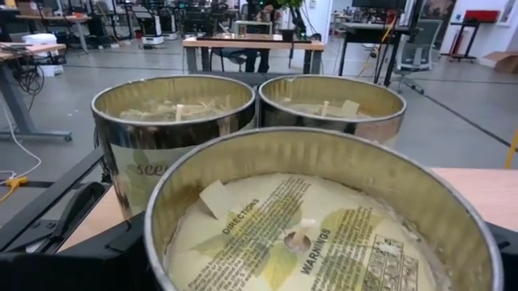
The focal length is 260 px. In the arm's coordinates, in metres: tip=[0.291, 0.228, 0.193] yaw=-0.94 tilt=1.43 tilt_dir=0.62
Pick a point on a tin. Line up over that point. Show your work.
Tin: pixel (324, 234)
Spot straight below the gripper: (285, 194)
Error right in the image ≈ 0.009 m
Error up in the image ≈ -0.029 m
Image right, in the arm's axes = (cos(yaw), sin(yaw)) = (cos(-0.94), sin(-0.94)) = (0.590, -0.808)
Image up, in the arm's axes = (-sin(yaw), cos(yaw)) = (0.808, 0.590)
Move = error right × image right + error up × image up = 0.009 × (0.590, -0.808) + (-0.029) × (0.808, 0.590) = (-0.018, -0.024) m
Target = tip + move = (0.291, 0.228) + (-0.018, -0.024) = (0.273, 0.204) m
Length of the move = √((-0.018)² + (-0.024)²) = 0.030 m
Lined up before the move (within 0.02 m)? 0.030 ≥ 0.02, so no
